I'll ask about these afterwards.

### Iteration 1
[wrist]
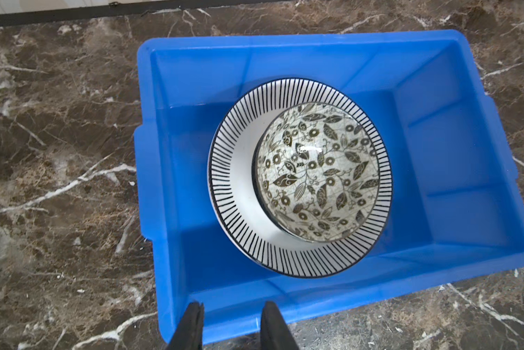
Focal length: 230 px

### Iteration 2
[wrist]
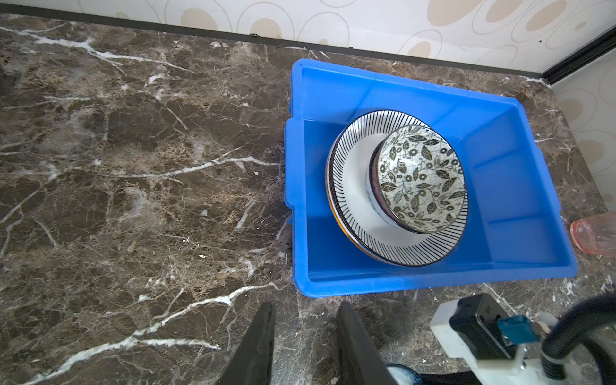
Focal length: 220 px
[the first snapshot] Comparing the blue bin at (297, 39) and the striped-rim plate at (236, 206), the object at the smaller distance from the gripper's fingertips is the striped-rim plate.
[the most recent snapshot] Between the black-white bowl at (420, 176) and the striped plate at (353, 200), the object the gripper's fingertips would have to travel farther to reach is the black-white bowl.
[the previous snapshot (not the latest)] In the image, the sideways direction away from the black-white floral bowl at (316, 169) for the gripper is left.
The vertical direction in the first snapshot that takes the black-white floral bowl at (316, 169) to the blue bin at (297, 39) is up.
